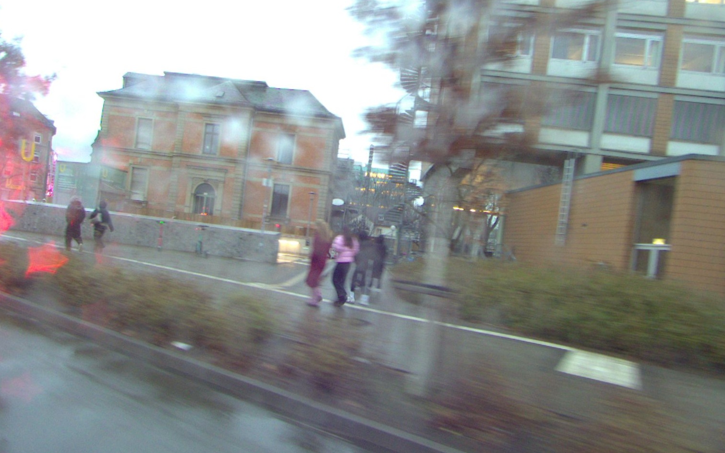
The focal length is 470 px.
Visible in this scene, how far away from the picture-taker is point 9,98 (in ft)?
35.0

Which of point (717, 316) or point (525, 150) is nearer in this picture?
point (525, 150)

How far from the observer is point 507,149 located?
4.78 m

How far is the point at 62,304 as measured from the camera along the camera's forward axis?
6875mm

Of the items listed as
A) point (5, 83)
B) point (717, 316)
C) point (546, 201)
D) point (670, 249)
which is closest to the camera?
point (717, 316)

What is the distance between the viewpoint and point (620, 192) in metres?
18.1

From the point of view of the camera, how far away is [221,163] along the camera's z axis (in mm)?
38393

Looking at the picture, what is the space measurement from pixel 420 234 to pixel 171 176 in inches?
858

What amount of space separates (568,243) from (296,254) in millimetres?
16950

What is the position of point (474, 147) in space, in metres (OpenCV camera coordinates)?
(1.02, -0.70, 4.50)

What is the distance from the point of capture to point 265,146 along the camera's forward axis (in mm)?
39231

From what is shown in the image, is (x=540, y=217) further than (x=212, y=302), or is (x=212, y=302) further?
(x=540, y=217)

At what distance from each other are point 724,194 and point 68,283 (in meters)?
17.3

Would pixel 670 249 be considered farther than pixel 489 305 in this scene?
Yes

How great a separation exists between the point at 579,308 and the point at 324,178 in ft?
102

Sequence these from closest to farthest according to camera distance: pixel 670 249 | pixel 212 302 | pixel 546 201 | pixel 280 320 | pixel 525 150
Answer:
pixel 525 150 → pixel 280 320 → pixel 212 302 → pixel 670 249 → pixel 546 201

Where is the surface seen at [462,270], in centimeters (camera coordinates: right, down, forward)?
(248, 107, 1204)

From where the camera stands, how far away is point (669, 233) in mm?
17476

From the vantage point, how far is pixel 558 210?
22476mm

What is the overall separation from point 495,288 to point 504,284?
2.08ft

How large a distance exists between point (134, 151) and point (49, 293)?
3572 cm

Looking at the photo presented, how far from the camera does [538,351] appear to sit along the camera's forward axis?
7.90 meters

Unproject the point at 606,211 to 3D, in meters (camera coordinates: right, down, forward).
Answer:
(9.29, -0.54, 18.86)
